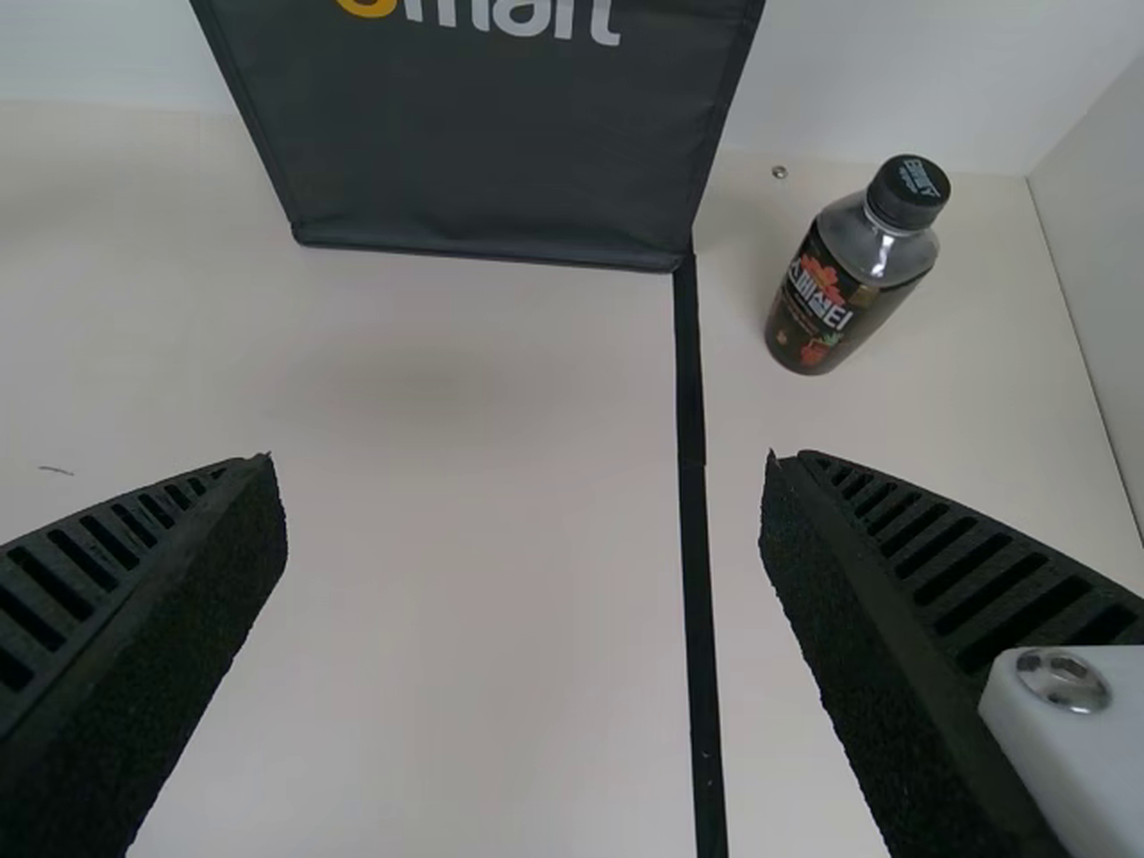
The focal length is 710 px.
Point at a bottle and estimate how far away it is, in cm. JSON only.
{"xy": [867, 249], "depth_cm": 39.5}
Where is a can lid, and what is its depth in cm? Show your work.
Location: (907, 195)
Endpoints: (887, 224), (929, 162)
Apparent size = sqrt((929 - 887)^2 + (224 - 162)^2) = 75 px
True size ≈ 4.0 cm
Distance from the camera = focal length * true size / apparent size = 710 * 4.0 / 75 = 37.9 cm
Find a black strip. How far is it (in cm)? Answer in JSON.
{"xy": [689, 361], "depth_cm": 50.5}
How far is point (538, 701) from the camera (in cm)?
40.2
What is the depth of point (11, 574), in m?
0.077
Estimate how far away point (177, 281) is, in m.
0.505
